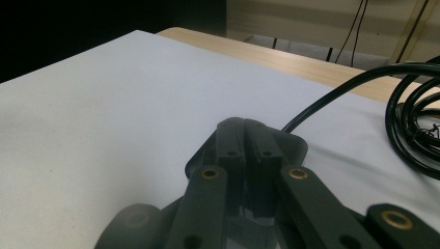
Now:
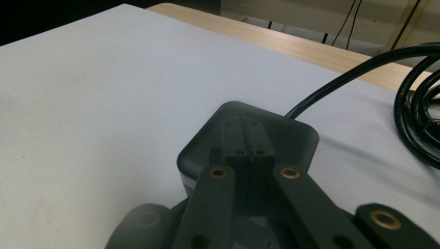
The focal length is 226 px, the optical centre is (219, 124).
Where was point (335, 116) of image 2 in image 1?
[331, 128]
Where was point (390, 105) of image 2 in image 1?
[382, 117]
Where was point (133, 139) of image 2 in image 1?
[145, 153]
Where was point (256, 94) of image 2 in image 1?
[257, 110]
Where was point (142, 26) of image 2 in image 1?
[153, 50]
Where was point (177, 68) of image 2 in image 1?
[185, 88]
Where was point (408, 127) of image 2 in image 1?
[399, 136]
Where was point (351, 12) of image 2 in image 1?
[353, 27]
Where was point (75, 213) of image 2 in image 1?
[95, 219]
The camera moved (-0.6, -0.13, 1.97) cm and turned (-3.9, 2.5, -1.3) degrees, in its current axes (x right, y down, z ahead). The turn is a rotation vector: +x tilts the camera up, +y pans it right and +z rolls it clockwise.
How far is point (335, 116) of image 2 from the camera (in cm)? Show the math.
In image 1: (331, 128)
Lens distortion: small
Without the rotation = (331, 128) rotated by (3.9, -2.5, 1.3) degrees = (319, 115)
Shift in x = 319 - 335 = -16 px
Pixels from centre = 319 - 219 = 100 px
Depth = (focal length * move right - pixels from centre * move ahead) / shift = (226 * (-0.6) - 100 * 1.97) / (-16) = (-135.6 - 197) / (-16) = -332.6 / (-16) = 20.8 cm
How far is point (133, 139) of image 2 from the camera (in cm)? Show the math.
In image 1: (145, 153)
Lens distortion: small
Without the rotation = (145, 153) rotated by (3.9, -2.5, 1.3) degrees = (134, 136)
Shift in y = 136 - 139 = -3 px, too small to triangulate
Depth by eye ~ 19.9 cm
